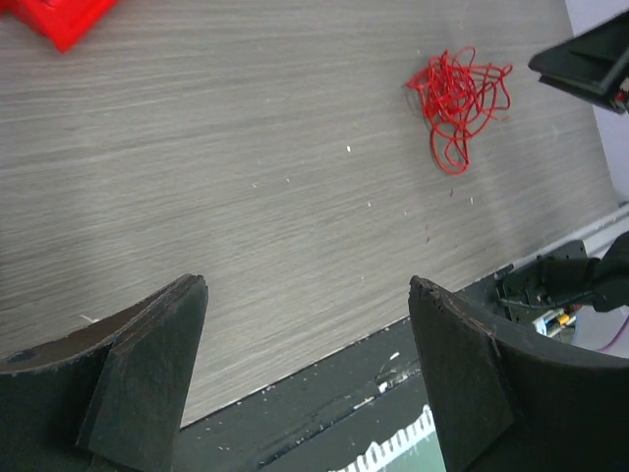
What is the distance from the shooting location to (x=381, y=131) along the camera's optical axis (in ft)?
1.398

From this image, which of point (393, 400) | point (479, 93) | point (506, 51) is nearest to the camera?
point (393, 400)

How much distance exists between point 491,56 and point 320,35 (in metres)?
0.275

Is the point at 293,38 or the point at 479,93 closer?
the point at 293,38

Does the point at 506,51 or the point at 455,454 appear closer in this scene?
the point at 455,454

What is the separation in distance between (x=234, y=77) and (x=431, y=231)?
26.8 centimetres

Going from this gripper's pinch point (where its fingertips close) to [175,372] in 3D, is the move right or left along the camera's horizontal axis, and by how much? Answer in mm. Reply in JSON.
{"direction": "left", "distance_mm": 39}

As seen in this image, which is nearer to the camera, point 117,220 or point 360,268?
point 117,220

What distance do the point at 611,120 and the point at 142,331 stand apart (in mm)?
807

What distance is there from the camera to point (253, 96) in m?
0.359

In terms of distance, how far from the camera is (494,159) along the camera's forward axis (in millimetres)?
511

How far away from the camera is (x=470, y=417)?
9.2 centimetres

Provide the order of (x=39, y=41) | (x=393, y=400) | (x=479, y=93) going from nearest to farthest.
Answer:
(x=39, y=41)
(x=393, y=400)
(x=479, y=93)

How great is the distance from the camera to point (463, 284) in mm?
461

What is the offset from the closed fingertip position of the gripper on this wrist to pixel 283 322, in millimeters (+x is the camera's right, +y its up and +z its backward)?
(-26, -58, -202)

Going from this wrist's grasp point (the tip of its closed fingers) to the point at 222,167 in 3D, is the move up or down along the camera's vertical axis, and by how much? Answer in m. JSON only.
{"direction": "up", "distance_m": 0.080}

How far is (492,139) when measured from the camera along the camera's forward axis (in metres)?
0.513

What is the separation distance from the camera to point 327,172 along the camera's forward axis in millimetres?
388

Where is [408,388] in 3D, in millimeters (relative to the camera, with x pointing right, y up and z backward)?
(98, -159, -404)

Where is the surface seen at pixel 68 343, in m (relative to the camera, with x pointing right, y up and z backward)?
(-0.053, -0.023, -0.082)

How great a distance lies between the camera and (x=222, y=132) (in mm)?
342

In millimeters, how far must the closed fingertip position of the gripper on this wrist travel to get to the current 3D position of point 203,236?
200

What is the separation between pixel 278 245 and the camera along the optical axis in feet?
1.169

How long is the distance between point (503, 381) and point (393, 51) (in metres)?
0.447

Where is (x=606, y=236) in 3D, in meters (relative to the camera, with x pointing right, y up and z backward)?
(0.477, 0.003, -0.624)

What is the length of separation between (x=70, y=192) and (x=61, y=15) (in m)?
0.120

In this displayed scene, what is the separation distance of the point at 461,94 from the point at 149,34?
343 mm
